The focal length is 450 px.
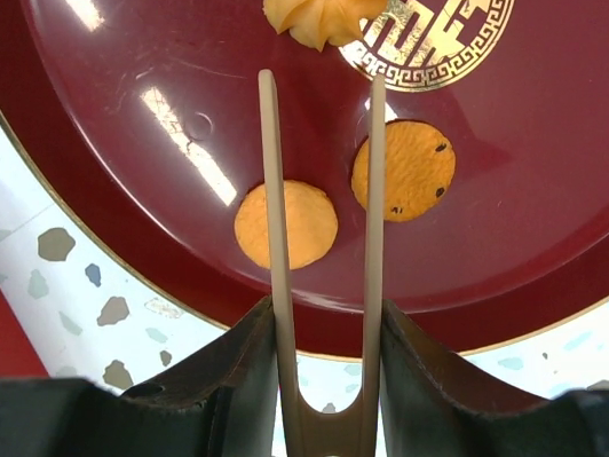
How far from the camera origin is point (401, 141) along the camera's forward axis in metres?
0.179

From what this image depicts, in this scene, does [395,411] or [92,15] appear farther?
[92,15]

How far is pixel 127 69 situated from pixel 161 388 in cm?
13.8

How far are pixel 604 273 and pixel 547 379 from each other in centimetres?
8.4

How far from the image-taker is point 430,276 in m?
0.212

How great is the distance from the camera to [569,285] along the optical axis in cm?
20.0

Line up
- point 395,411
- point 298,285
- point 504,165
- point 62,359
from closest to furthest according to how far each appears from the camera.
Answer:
point 395,411
point 504,165
point 298,285
point 62,359

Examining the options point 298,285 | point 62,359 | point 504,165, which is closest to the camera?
point 504,165

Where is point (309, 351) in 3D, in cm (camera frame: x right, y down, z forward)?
(0.2, 5.5, 19.9)

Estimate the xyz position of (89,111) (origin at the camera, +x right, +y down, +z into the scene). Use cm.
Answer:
(-8.2, -4.5, 17.9)

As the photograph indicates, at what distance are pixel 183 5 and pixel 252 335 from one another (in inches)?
4.84

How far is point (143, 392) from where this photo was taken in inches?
2.88

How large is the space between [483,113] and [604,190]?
70 mm

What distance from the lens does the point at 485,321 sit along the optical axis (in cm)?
20.8

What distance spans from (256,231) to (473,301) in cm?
11.1

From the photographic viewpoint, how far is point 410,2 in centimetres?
16.4

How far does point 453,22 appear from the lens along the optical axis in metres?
0.167

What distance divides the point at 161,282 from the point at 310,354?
0.071m

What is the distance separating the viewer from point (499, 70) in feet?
0.572

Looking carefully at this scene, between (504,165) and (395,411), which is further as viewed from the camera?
(504,165)

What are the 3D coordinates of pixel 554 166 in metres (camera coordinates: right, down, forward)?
(0.109, -0.027, 0.190)

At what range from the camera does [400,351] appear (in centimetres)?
9.9

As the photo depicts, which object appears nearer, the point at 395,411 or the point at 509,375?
the point at 395,411
